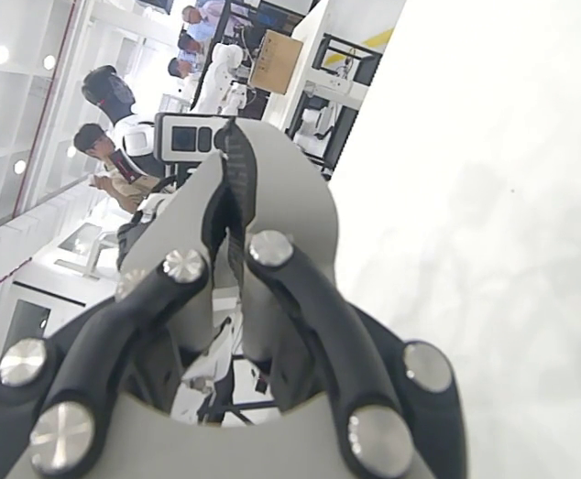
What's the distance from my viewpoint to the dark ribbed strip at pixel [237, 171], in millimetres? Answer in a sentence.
Along the camera's viewing axis, the dark ribbed strip at pixel [237, 171] is 113 millimetres out.

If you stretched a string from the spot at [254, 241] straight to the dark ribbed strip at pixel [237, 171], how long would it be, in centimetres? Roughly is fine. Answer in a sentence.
The direct distance between the spot at [254, 241] and the dark ribbed strip at pixel [237, 171] works out to 3 centimetres.

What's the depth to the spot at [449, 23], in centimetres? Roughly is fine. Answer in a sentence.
The spot at [449, 23] appears at a camera distance of 40 centimetres.

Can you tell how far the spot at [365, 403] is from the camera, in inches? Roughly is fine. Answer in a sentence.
The range from the camera to the spot at [365, 403] is 3 inches.

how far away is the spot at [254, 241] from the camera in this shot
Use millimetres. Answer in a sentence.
In this image, the depth of the spot at [254, 241] is roughly 90 millimetres.

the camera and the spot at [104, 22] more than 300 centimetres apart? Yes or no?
Yes

